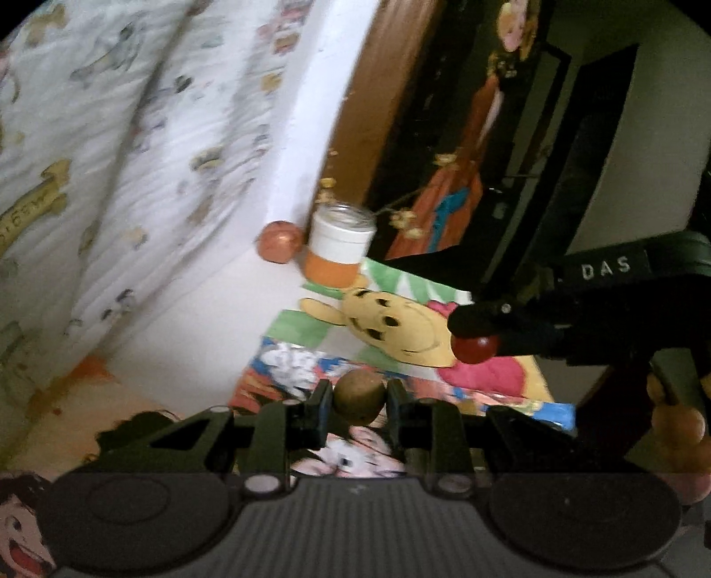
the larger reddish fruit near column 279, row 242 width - 6.7 cm
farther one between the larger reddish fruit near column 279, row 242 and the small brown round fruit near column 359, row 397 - The larger reddish fruit
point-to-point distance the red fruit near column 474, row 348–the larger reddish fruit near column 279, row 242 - 34.8 cm
